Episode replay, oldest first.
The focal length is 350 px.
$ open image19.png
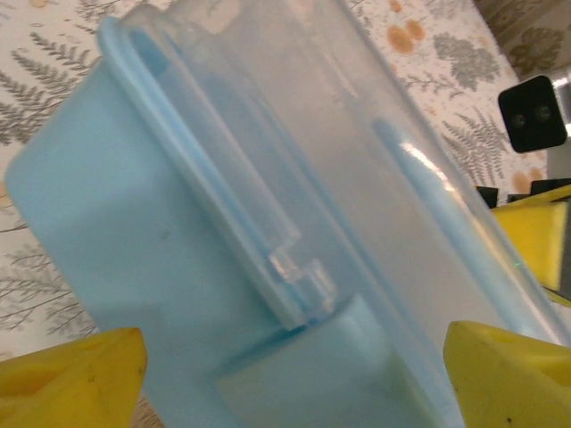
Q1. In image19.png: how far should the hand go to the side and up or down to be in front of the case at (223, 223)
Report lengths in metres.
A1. 0.018 to the left / 0.032 up

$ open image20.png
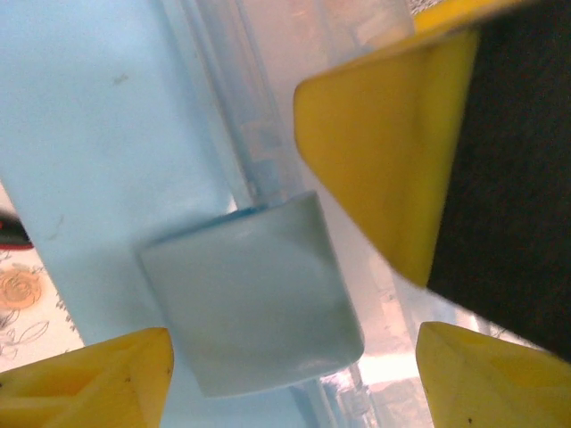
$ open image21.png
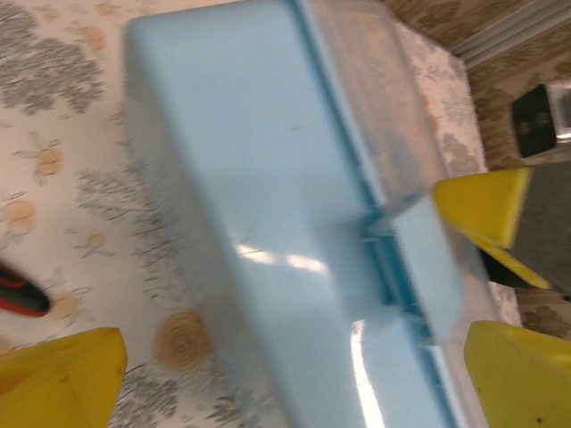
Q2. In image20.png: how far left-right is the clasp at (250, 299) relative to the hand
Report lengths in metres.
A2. 0.012 to the left

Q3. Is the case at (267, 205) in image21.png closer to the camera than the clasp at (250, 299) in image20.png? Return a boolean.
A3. False

